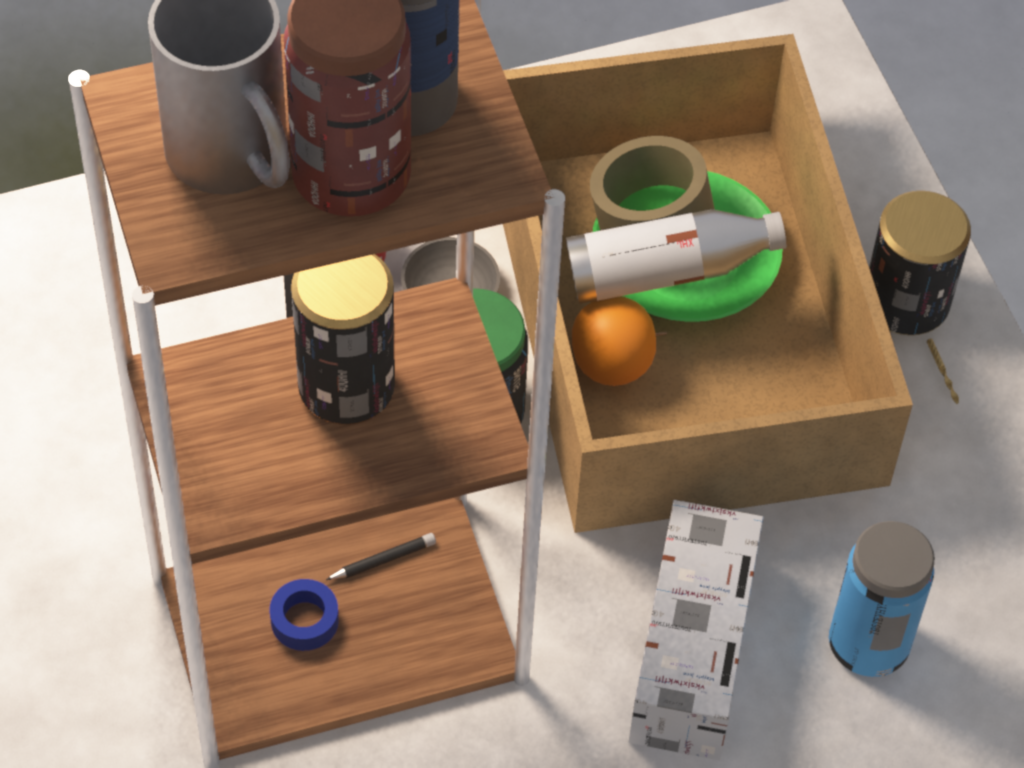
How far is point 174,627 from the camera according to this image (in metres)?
2.08

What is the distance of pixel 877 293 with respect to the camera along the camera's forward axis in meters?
2.23

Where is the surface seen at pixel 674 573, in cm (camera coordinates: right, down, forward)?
(12.3, 14.4, 204.6)

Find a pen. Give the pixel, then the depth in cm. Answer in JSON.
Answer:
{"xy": [384, 557], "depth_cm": 210.0}

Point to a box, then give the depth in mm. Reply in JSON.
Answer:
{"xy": [696, 630], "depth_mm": 2019}

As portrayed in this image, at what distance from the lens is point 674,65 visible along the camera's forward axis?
7.448ft

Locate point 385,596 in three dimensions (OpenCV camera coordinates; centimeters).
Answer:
(-9.8, 16.5, 209.1)

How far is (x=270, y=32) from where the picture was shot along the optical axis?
1.52 m

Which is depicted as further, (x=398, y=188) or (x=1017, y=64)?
(x=1017, y=64)

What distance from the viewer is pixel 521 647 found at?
2.02 meters

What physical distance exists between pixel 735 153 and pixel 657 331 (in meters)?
0.20

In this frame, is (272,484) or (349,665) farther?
(349,665)

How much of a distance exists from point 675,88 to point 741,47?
6.8cm

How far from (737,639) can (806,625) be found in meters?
0.11

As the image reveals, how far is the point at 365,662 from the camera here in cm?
205.8

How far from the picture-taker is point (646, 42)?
2.43 meters

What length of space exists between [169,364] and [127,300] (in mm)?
419

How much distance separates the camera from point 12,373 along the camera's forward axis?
221.1cm

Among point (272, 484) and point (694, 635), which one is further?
point (694, 635)
